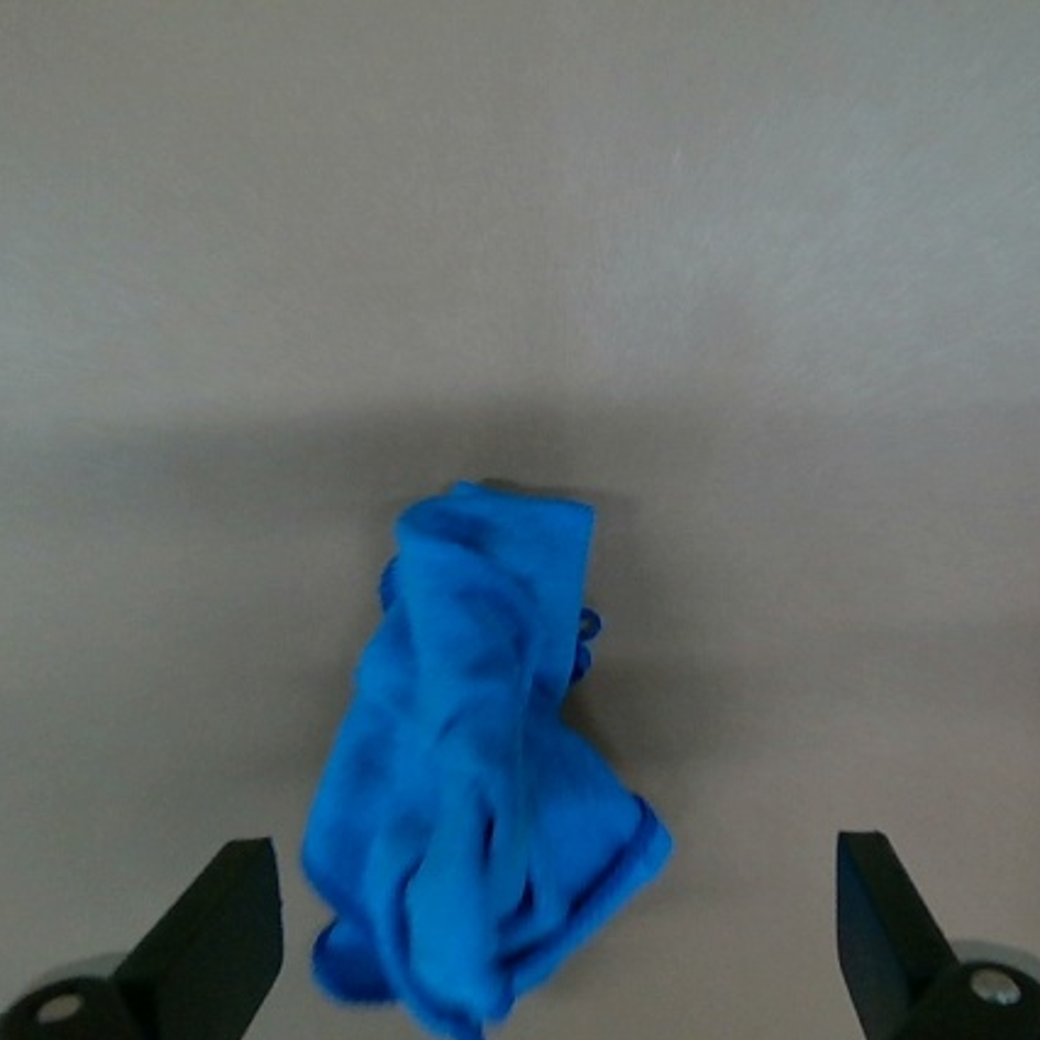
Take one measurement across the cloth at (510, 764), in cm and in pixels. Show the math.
Physical size: about 14.1 cm
Edges: (429, 1034), (588, 505)
Apparent size = sqrt((588 - 429)^2 + (1034 - 505)^2) = 552 px
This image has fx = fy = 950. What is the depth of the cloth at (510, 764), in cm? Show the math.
Distance = focal length * physical size / apparent size = 950 * 14.1 / 552 = 24.3 cm
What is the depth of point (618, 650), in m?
0.284
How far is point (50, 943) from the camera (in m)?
0.307
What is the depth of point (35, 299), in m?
0.272
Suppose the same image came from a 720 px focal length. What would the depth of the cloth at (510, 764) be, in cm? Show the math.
Distance = focal length * physical size / apparent size = 720 * 14.1 / 552 = 18.4 cm
